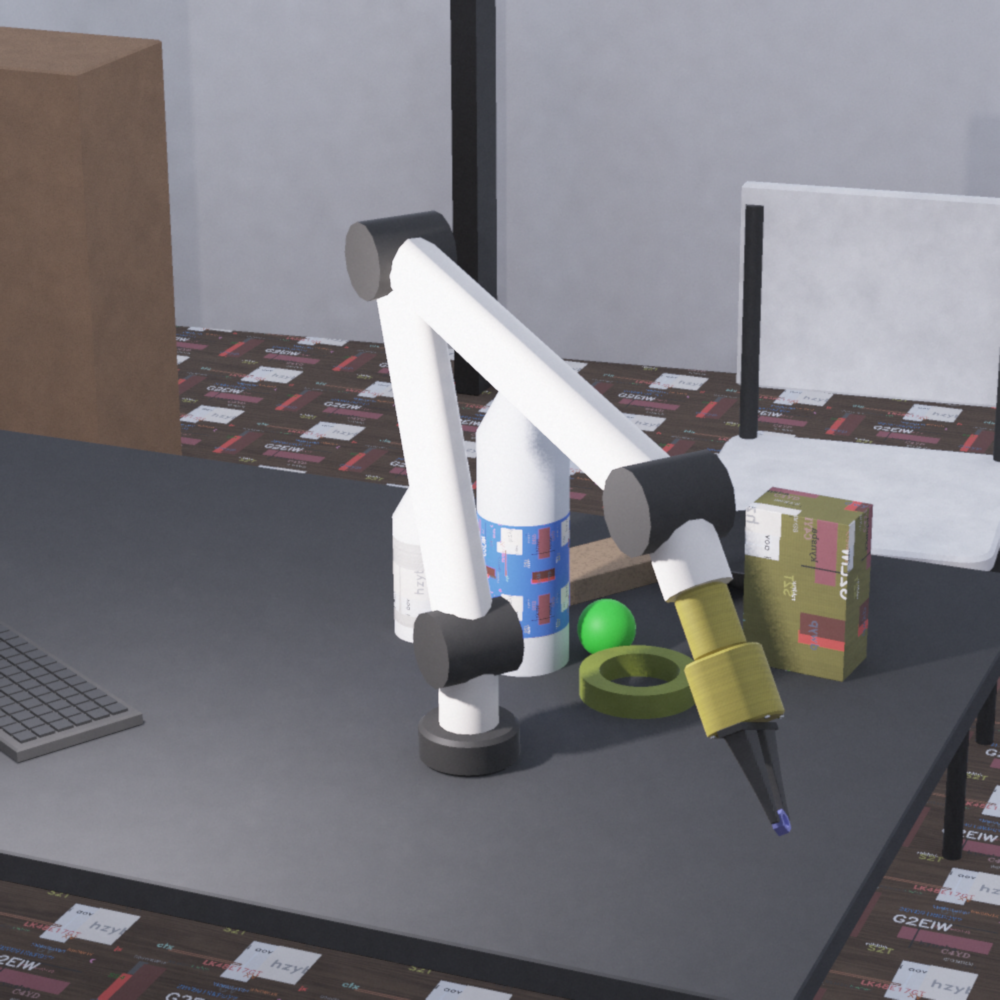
<question>Estimate the real-world distance between the box near 808,581 and the nut near 782,824. (Unit: m)</question>
<answer>0.6 meters</answer>
<question>If you stretched a string from the bottle near 526,530 straight to point 515,321, how long would it be (m)?</question>
<answer>0.4 meters</answer>
<question>Which one's further back, the bottle near 526,530 or the nut near 782,824?</question>
<answer>the bottle</answer>
